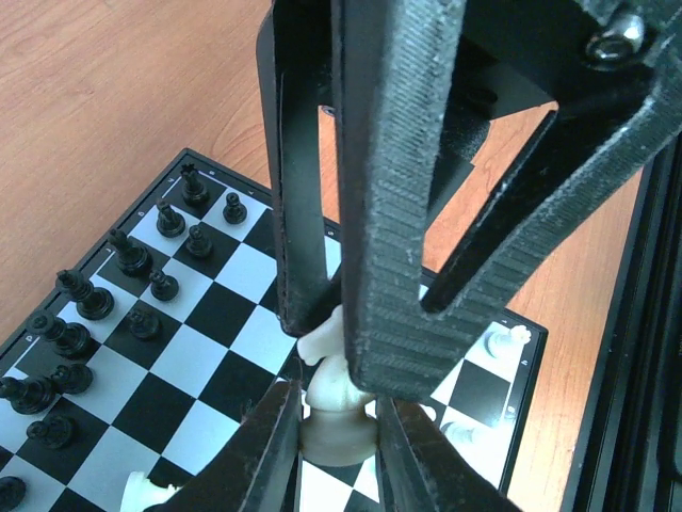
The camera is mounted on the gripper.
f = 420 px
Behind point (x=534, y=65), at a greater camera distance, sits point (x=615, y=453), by 7.6 inches.
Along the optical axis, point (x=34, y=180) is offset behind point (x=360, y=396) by 8.1 inches.
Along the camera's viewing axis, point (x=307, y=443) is 3.3 inches out.
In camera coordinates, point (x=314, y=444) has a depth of 3.2 inches.
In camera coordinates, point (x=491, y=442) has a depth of 9.3 inches.
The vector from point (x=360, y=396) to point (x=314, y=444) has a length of 0.5 inches.
